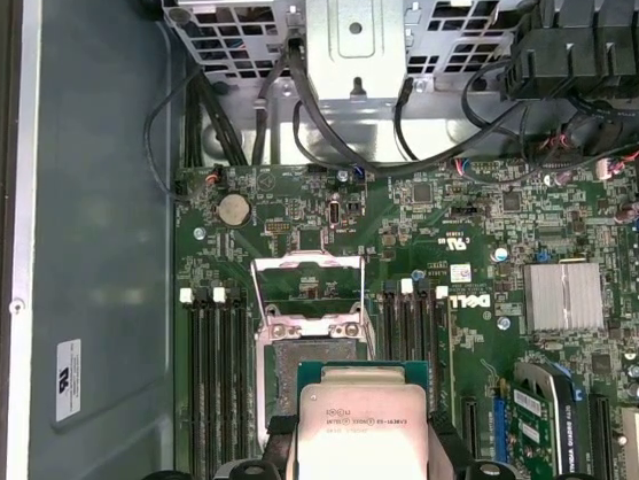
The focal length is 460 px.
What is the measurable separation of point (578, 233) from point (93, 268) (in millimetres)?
283

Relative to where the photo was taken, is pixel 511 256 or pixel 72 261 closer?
pixel 72 261

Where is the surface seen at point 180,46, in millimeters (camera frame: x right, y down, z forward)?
(-93, -130, 310)

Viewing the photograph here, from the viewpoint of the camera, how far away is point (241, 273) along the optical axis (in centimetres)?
29.6

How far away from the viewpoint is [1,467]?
143 mm

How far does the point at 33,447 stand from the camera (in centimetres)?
16.0

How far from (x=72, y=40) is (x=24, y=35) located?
3.2 cm

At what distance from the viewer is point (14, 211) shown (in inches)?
5.95

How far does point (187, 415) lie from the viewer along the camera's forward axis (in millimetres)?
287

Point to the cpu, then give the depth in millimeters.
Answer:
(361, 441), 143 millimeters

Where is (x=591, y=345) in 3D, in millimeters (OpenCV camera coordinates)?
(174, 67, 281)

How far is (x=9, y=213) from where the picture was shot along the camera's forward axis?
5.95 inches

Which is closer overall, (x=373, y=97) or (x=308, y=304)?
(x=373, y=97)

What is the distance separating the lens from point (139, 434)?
0.808 ft

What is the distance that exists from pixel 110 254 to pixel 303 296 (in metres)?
0.119

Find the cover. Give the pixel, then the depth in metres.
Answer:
(312, 328), 0.285 metres

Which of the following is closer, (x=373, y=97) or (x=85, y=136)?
(x=85, y=136)

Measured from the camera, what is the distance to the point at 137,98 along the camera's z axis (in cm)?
25.5

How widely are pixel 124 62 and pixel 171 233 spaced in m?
0.106
